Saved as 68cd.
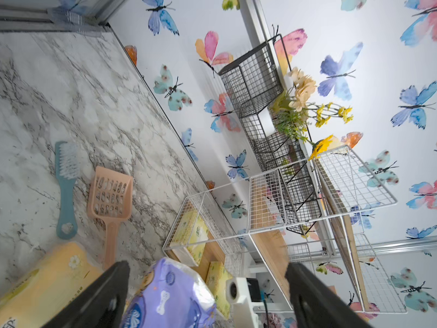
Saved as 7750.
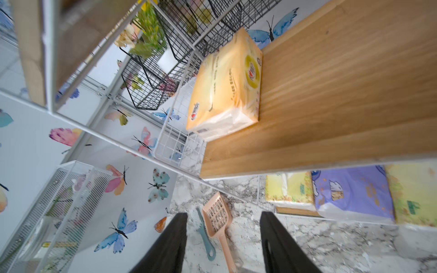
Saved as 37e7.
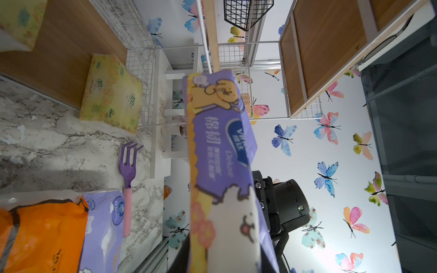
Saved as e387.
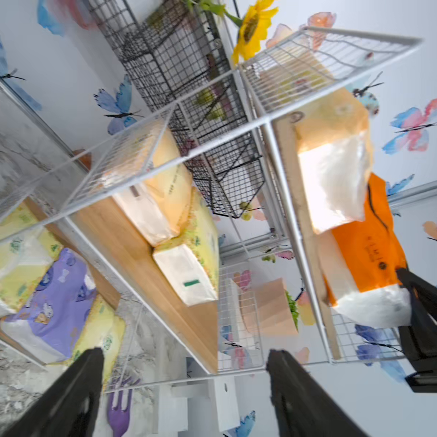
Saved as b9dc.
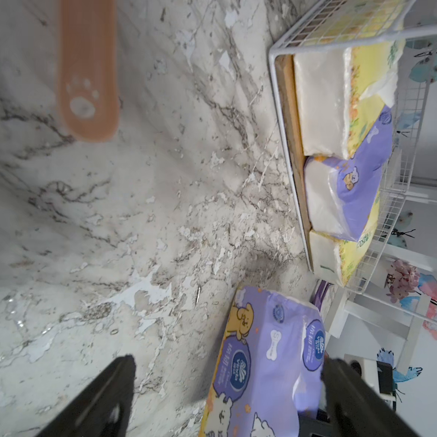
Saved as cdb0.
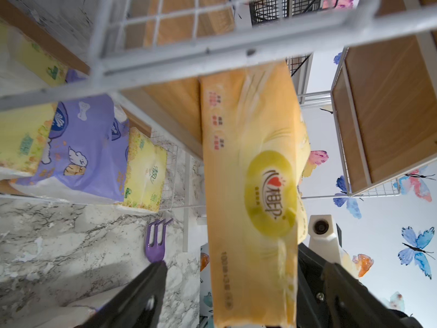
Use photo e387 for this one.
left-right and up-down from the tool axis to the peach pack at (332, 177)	Right by 4 in, up by 1 in.
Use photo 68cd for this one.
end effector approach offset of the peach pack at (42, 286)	3 in.
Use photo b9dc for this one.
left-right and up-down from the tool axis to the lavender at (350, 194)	Right by 5 in, up by 0 in.
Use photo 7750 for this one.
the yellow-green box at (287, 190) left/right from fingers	Right by 5 in.
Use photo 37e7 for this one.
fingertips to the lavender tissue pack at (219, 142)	Left by 0 in, up by 2 in, back by 0 in.
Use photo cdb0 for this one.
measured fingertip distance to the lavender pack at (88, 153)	9 in.
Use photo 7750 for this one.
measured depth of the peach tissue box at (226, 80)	7 in.
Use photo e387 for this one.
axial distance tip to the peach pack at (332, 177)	4 in.
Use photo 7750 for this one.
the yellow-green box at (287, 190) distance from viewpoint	12 in.
